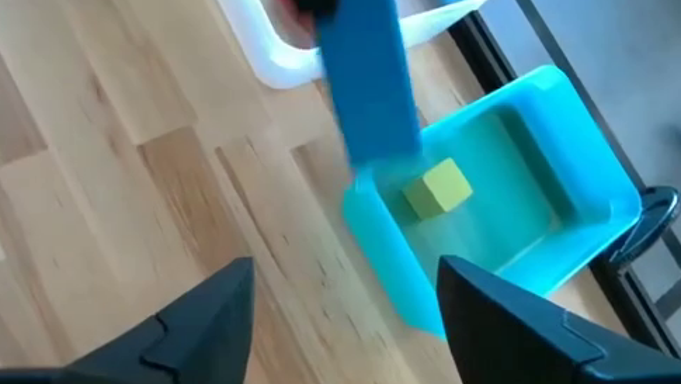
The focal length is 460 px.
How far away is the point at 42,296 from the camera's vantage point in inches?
9.38

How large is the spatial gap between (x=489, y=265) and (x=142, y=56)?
29.3 centimetres

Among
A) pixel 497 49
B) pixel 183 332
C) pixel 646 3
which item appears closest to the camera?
pixel 183 332

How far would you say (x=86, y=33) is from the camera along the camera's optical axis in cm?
28.3

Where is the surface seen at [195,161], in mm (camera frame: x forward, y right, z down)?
(291, -95, -20)

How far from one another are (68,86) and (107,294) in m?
0.131

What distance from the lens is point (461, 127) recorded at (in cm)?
37.8

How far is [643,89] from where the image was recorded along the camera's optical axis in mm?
1856

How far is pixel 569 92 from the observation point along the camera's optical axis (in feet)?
1.126

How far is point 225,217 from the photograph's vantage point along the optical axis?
11.42 inches

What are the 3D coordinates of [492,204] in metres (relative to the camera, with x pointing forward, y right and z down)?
(0.374, 0.121, 0.010)

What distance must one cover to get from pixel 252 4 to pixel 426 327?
0.228m

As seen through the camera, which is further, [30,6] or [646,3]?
[646,3]

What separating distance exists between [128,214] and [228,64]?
0.126 metres

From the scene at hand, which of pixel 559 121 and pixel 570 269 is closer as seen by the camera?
pixel 570 269

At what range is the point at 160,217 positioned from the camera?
0.274 meters

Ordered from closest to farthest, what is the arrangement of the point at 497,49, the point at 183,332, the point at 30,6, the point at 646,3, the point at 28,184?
the point at 183,332 < the point at 28,184 < the point at 30,6 < the point at 497,49 < the point at 646,3

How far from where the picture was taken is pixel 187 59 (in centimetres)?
30.6

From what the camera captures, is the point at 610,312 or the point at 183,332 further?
the point at 610,312

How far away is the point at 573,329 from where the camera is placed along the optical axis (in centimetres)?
7.1

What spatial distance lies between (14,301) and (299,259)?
0.166 meters

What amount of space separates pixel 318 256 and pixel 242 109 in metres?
0.115

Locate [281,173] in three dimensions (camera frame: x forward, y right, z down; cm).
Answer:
(31.3, -4.1, -1.3)
